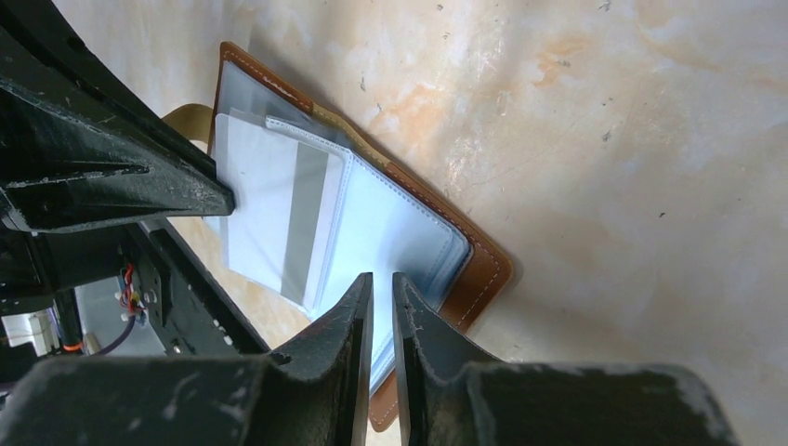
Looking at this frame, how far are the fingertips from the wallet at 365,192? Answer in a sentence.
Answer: Distance from the claw tips to the wallet at 365,192 is estimated at 33 mm.
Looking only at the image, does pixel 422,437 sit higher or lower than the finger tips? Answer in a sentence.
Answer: In the image, pixel 422,437 appears lower than the finger tips.
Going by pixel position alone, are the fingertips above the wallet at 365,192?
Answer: No.
